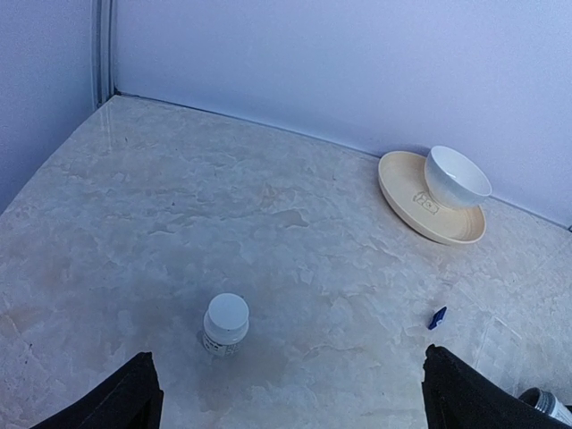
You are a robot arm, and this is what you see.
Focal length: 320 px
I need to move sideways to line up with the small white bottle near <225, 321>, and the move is 42 millimeters left.
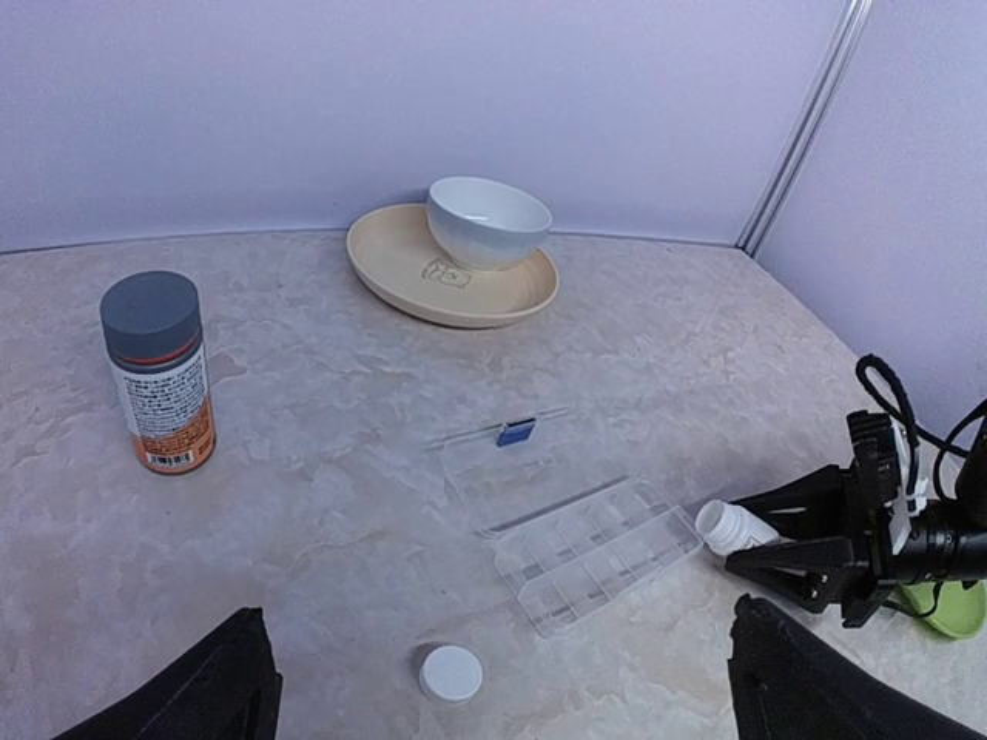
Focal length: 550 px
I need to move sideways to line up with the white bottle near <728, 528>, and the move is 141 millimeters right.
